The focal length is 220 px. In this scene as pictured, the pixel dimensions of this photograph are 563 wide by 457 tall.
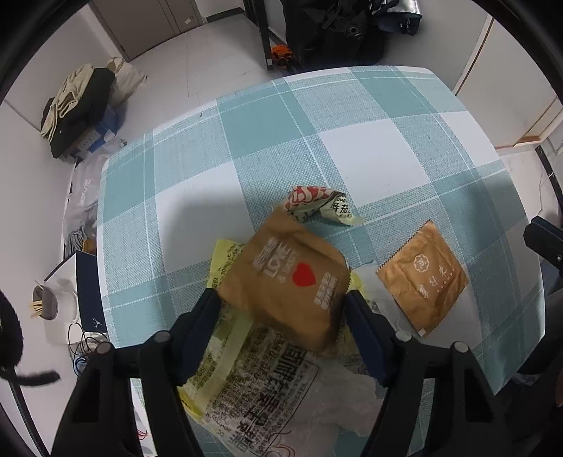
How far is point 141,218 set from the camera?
14.9 cm

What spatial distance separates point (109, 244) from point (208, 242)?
0.338ft

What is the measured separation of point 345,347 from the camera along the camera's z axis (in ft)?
0.33

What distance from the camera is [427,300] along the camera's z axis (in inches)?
4.42

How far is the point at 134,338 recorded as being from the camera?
12.5cm

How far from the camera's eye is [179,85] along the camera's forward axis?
0.82 metres

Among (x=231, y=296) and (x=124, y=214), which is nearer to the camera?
(x=231, y=296)

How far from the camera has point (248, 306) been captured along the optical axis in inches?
3.58

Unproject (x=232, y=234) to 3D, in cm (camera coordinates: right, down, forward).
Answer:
(-3.0, -0.3, 13.8)

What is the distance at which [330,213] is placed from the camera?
13.4 cm

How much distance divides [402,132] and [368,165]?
55 millimetres

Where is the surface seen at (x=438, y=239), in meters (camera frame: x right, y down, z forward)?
(0.113, 0.000, 0.123)

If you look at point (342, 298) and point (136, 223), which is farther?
point (136, 223)

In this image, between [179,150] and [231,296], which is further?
[179,150]

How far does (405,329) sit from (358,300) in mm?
52

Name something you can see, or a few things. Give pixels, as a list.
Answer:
- yellow bag (225,344)

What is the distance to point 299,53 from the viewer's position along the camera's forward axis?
34.2cm

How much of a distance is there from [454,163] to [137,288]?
0.926ft
